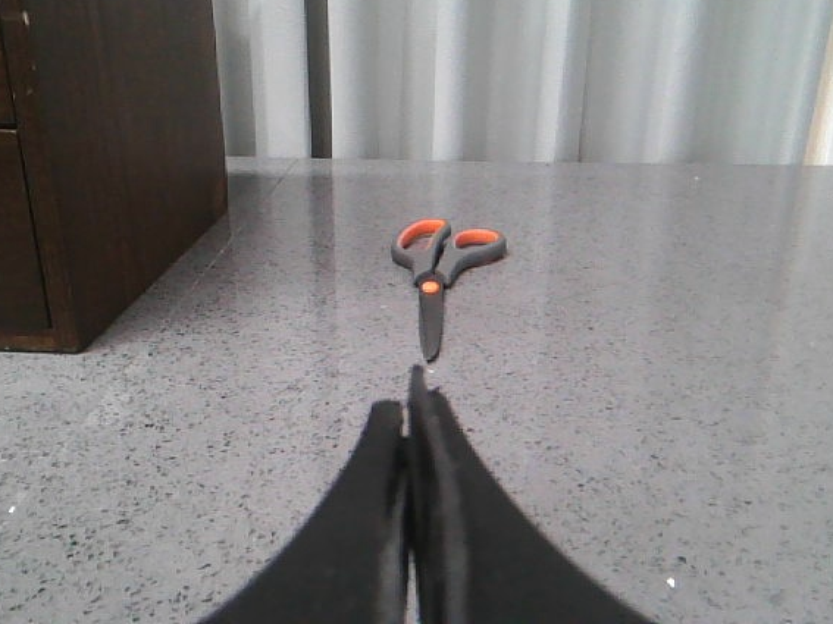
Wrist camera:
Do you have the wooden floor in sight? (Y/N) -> N
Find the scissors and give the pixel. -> column 438, row 276
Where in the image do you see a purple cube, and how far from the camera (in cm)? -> The camera can't see the purple cube from here.
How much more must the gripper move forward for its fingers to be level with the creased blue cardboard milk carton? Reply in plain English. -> I don't see the creased blue cardboard milk carton anywhere in the frame.
